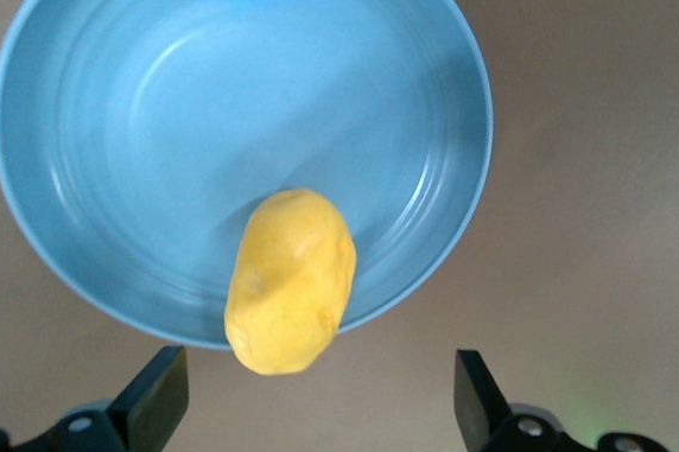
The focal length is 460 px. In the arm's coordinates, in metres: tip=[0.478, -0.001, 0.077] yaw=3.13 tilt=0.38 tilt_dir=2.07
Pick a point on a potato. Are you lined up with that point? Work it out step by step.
Potato: pixel (296, 258)
Going straight down, the gripper lands at: (315, 311)
Gap right in the picture ≈ -0.005 m
Gap up in the picture ≈ 0.022 m
Picture right, in the arm's axes = (cos(yaw), sin(yaw)) = (cos(3.13), sin(3.13)) = (-1.000, 0.012)
Picture up, in the arm's axes = (-sin(yaw), cos(yaw)) = (-0.012, -1.000)
Move = gap right × picture right + gap up × picture up = -0.005 × (-1.000, 0.012) + 0.022 × (-0.012, -1.000) = (0.005, -0.022) m
New position = tip + move = (0.478, -0.001) + (0.005, -0.022) = (0.483, -0.023) m
Distance to move = √(0.005² + (-0.022)²) = 0.023 m
Lined up (within 0.02 m)? 0.023 ≥ 0.02, so no
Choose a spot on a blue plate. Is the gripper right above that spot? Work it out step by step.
Blue plate: pixel (214, 58)
Going straight down, the gripper lands at: (315, 311)
Gap right in the picture ≈ -0.030 m
Gap up in the picture ≈ 0.094 m
Picture right, in the arm's axes = (cos(yaw), sin(yaw)) = (cos(3.13), sin(3.13)) = (-1.000, 0.012)
Picture up, in the arm's axes = (-sin(yaw), cos(yaw)) = (-0.012, -1.000)
Move = gap right × picture right + gap up × picture up = -0.030 × (-1.000, 0.012) + 0.094 × (-0.012, -1.000) = (0.029, -0.094) m
New position = tip + move = (0.478, -0.001) + (0.029, -0.094) = (0.507, -0.095) m
Distance to move = √(0.029² + (-0.094)²) = 0.098 m
Lined up (within 0.02 m)? 0.098 ≥ 0.02, so no
